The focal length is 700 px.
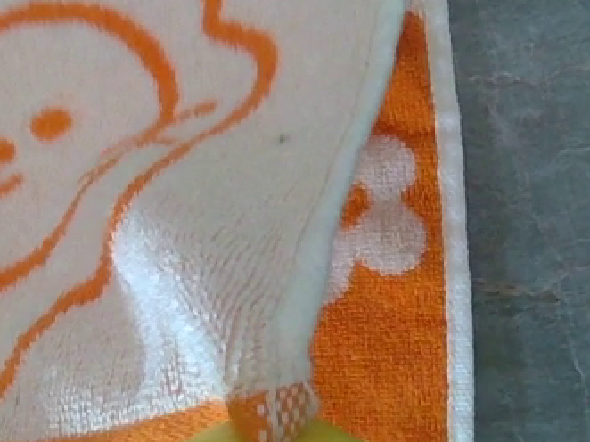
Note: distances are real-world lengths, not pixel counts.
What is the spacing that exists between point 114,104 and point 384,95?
73 millimetres

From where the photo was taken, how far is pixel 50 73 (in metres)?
0.19

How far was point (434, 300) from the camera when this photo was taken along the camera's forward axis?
0.574 ft

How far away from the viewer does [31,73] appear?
19.4 cm

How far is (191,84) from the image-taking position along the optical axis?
0.590 feet

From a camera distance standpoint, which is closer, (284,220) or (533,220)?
(284,220)

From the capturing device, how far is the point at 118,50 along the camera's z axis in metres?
0.19

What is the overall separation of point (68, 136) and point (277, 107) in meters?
0.06

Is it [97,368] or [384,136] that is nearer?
[97,368]

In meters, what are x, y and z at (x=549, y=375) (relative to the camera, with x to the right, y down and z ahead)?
(0.064, 0.039, 0.178)

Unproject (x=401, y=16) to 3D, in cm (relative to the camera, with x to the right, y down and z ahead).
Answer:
(2.6, -5.0, 16.8)

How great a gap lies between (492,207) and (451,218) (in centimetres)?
1.3

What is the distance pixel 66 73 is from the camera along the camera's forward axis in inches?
7.54

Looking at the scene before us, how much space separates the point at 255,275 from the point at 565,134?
0.10 meters

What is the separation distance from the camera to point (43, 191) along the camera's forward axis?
18.0cm

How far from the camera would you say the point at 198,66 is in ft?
0.59

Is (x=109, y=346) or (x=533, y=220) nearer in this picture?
(x=109, y=346)

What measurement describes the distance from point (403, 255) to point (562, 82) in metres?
0.06

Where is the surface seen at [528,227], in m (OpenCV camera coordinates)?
(0.059, 0.001, 0.179)

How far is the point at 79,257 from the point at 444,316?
0.09 metres

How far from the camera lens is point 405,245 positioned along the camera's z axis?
0.18m
